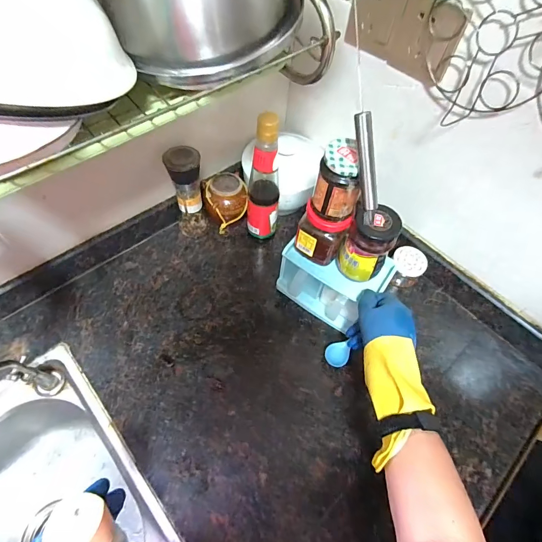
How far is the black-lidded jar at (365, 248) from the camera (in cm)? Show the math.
Edge pixels: (385, 205), (352, 280)
Actual span ≈ 12.4 cm
Span in the image = √((385 - 352)² + (280 - 205)²) = 82 px
Focal length ≈ 340 px
Depth = focal length · actual span / span in the image = 340 · 12.4 / 82 = 51.4 cm
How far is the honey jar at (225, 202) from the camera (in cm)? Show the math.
Edge pixels: (224, 172), (224, 234)
Actual span ≈ 12.6 cm
Span in the image = 234 - 172 = 62 px
Depth = focal length · actual span / span in the image = 340 · 12.6 / 62 = 69.1 cm
